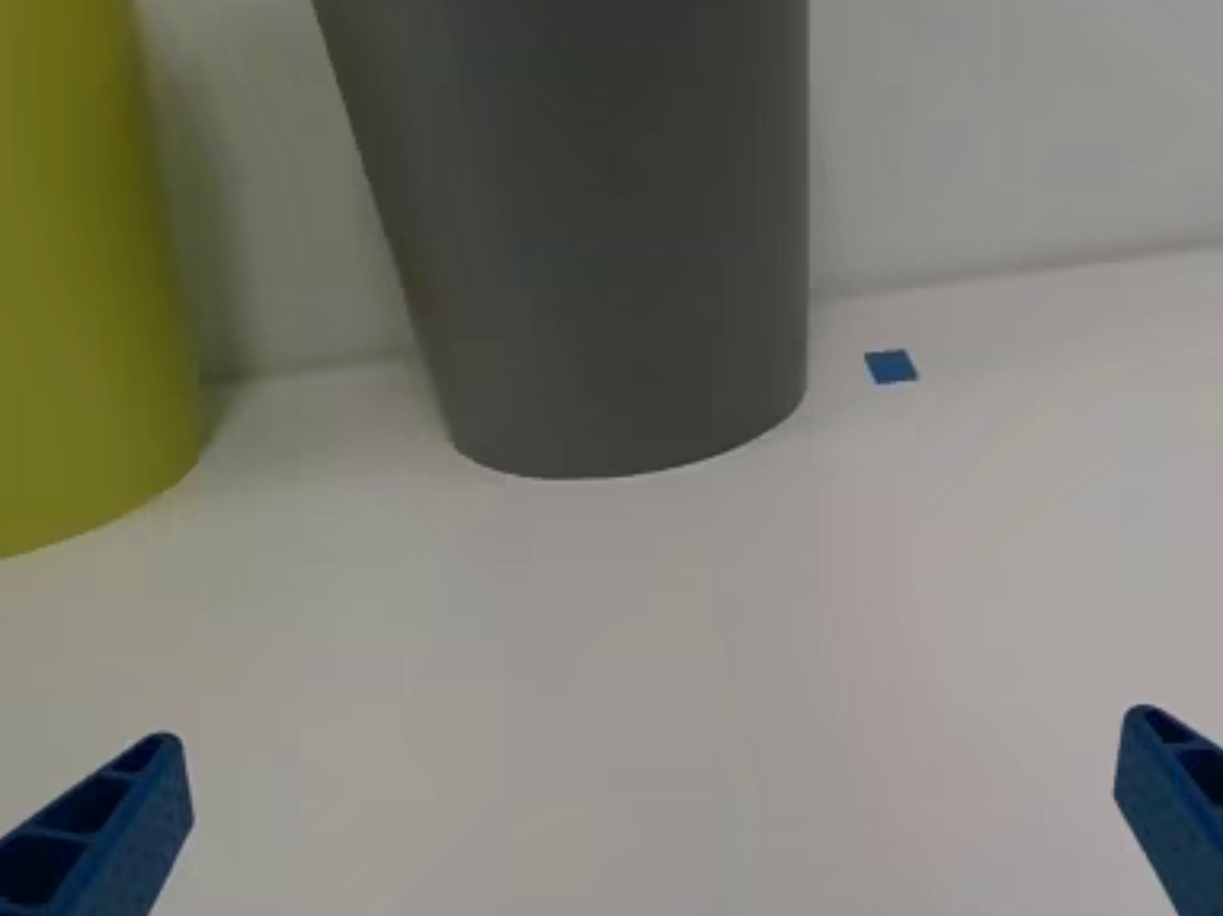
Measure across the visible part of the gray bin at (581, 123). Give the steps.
True span ≈ 16.2 cm
Opposite edges: (373, 182), (803, 117)
Span in pixels = √((803 − 373)² + (182 − 117)²) = 435 px
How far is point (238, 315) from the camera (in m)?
0.64
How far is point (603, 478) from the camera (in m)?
0.48
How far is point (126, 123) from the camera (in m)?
0.48
